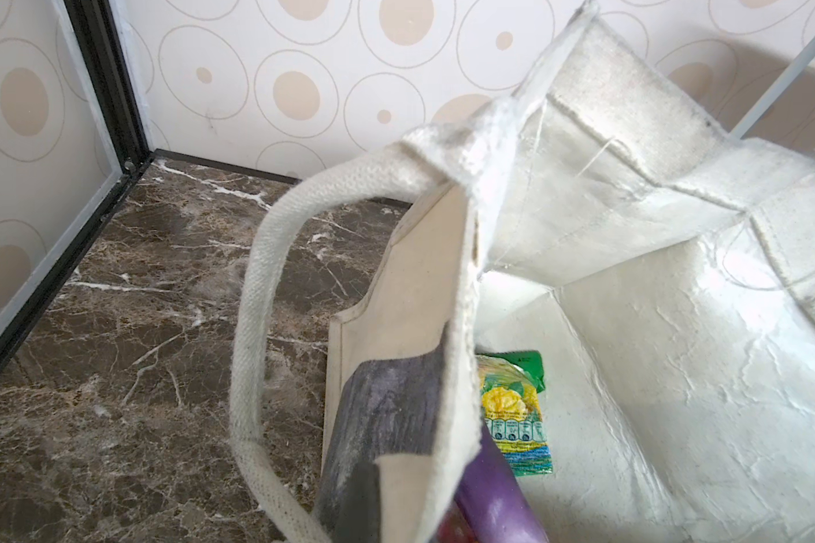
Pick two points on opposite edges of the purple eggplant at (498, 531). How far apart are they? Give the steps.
Real span ≈ 3.0 cm
Opposite edges: (478, 542), (533, 513)
Apparent span = √((533 - 478)² + (542 - 513)²) = 62 px
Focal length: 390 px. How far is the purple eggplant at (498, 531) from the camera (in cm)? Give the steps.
Depth = focal length · real span / apparent span = 390 · 3.0 / 62 = 18.9 cm
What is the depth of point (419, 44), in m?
0.44
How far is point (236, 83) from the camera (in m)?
0.48
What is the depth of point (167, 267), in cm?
40.8
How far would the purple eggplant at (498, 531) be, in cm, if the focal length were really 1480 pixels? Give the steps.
Depth = focal length · real span / apparent span = 1480 · 3.0 / 62 = 71.6 cm
